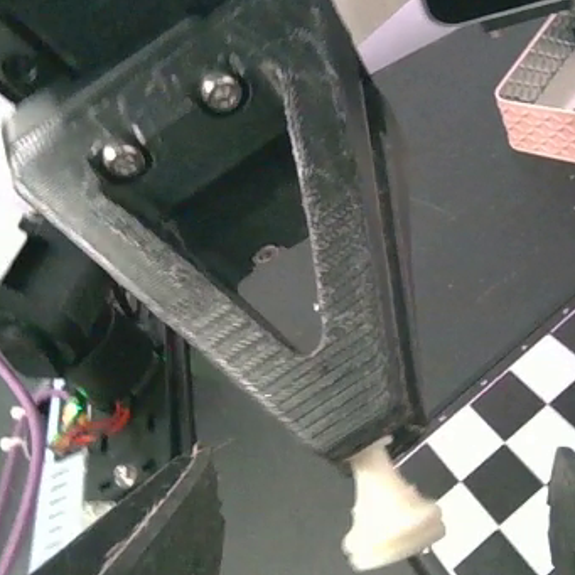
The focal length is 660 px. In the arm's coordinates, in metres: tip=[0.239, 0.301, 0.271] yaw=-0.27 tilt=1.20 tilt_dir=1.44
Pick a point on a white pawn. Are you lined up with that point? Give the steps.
White pawn: at (397, 525)
Spot straight below the gripper: (385, 488)
Error right in the image ~ 0.001 m
Error up in the image ~ -0.005 m
Image right, in the arm's axes = (cos(yaw), sin(yaw)) = (cos(-0.27), sin(-0.27)) = (0.964, -0.267)
Image up, in the arm's axes = (-sin(yaw), cos(yaw)) = (0.267, 0.964)
Move = error right * image right + error up * image up = 0.001 * (0.964, -0.267) + (-0.005) * (0.267, 0.964) = (0.000, -0.005) m
Goal = tip + move = (0.239, 0.301) + (0.000, -0.005) = (0.239, 0.296) m
Distance to move = sqrt(0.000**2 + (-0.005)**2) = 0.005 m
Lined up (within 0.02 m)? 0.005 < 0.02, so yes
